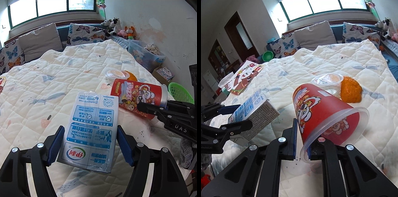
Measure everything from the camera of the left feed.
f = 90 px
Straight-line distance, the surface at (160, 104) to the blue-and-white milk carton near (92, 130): 5.2 inches.
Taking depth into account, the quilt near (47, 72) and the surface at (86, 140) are 11.1 inches apart.
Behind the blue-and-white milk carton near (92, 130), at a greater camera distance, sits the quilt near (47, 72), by 6.9 inches.
